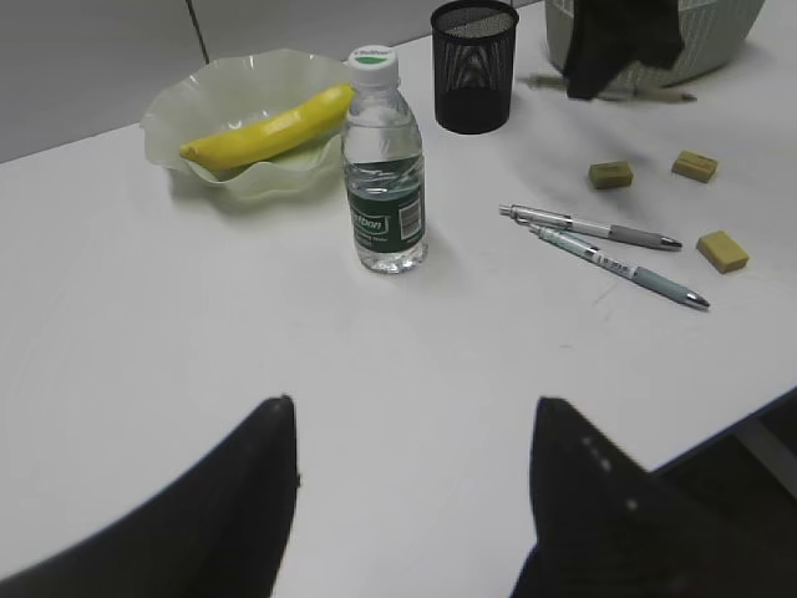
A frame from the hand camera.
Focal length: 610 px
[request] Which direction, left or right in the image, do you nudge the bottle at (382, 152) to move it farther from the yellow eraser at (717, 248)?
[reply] Left
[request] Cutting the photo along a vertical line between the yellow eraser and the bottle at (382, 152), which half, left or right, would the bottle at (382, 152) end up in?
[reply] Left
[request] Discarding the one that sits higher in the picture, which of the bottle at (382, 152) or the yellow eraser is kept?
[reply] The yellow eraser
